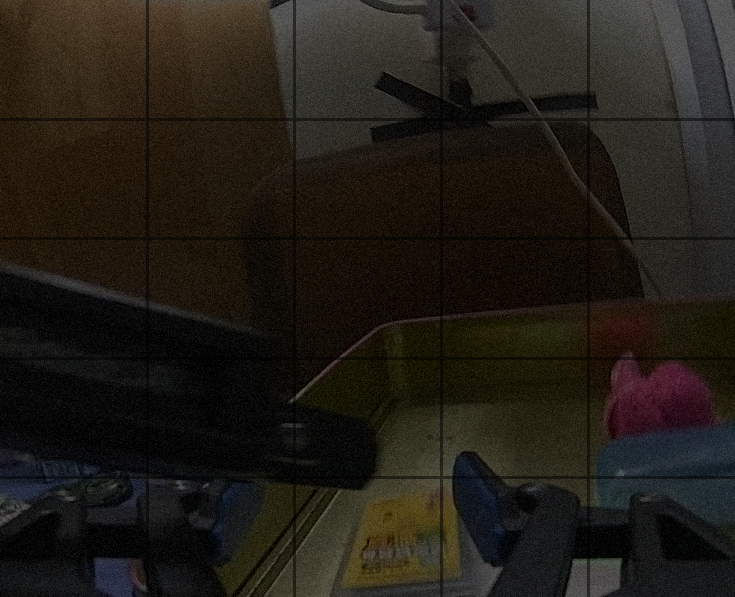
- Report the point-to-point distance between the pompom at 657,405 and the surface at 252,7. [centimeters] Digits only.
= 48.4
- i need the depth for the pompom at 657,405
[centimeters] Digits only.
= 24.6
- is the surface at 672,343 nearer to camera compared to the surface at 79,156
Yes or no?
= yes
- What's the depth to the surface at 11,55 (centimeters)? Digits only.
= 45.1
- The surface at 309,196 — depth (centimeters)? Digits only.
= 46.3
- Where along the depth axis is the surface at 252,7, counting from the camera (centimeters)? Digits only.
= 45.4
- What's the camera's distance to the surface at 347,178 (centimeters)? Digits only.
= 46.1
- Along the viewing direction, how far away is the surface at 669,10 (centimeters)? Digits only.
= 43.3
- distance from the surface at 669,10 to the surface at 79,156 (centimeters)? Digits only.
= 64.5
